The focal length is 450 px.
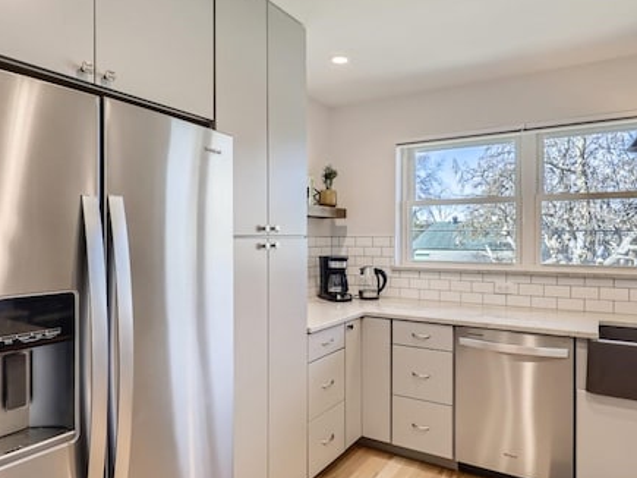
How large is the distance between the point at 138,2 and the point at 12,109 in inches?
24.6

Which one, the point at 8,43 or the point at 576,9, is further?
the point at 576,9

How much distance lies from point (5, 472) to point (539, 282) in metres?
2.77

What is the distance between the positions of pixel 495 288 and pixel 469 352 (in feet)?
2.42

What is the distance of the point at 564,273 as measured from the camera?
8.92 feet

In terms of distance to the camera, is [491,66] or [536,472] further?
[491,66]

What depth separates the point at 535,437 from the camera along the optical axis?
2.23m

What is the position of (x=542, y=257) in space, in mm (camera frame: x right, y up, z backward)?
(1502, -122, -2855)

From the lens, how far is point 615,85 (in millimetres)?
2508

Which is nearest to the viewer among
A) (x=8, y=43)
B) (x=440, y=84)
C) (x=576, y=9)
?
(x=8, y=43)

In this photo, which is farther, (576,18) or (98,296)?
(576,18)

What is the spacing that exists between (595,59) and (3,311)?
3055 mm

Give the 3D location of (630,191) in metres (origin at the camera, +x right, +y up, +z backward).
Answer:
(1.92, 0.29, -2.57)

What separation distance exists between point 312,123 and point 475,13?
160 centimetres

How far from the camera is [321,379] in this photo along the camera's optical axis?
2428 mm

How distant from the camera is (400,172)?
3389 millimetres

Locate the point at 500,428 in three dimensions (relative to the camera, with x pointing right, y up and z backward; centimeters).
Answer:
(98, -102, -232)

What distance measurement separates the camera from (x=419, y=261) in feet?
11.0

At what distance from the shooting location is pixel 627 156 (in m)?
2.59

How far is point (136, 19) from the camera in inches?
57.7

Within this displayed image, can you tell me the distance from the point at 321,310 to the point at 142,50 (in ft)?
5.93

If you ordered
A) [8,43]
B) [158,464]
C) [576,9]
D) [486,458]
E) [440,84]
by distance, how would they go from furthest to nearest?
[440,84], [486,458], [576,9], [158,464], [8,43]

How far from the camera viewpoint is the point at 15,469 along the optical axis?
1098mm
